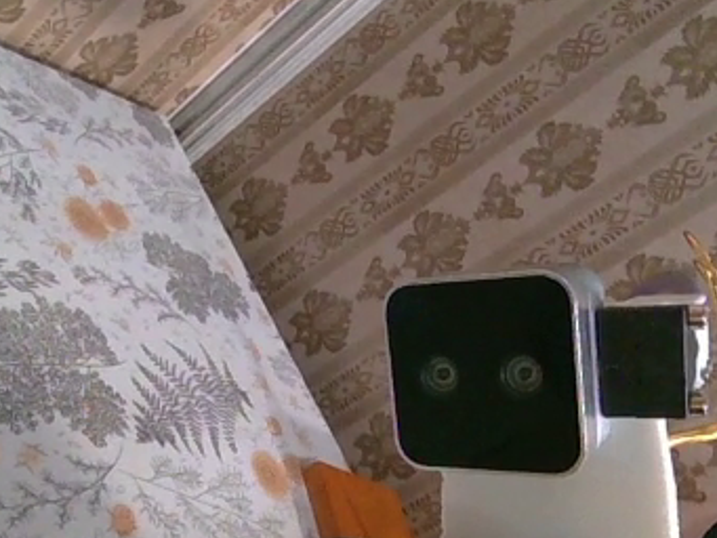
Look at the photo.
larger camera distance the spot at 503,454 or the spot at 99,143: The spot at 99,143.
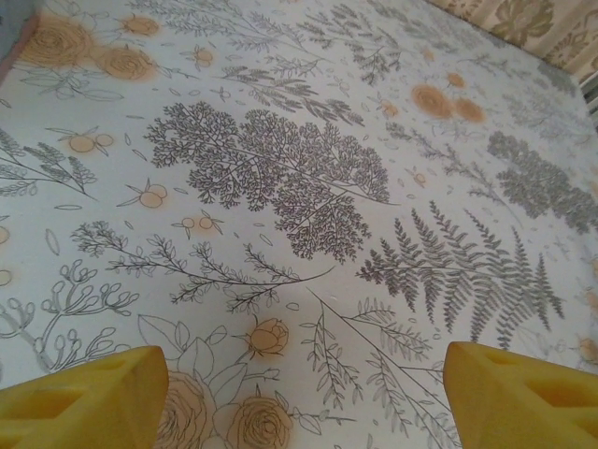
larger camera distance the spot at 110,373 or the spot at 353,33: The spot at 353,33.
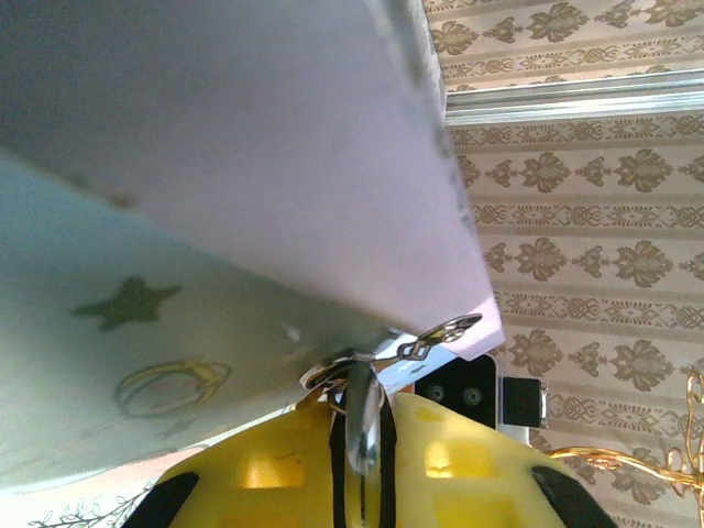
larger camera distance the spot at 400,475 or the spot at 557,270: The spot at 557,270.
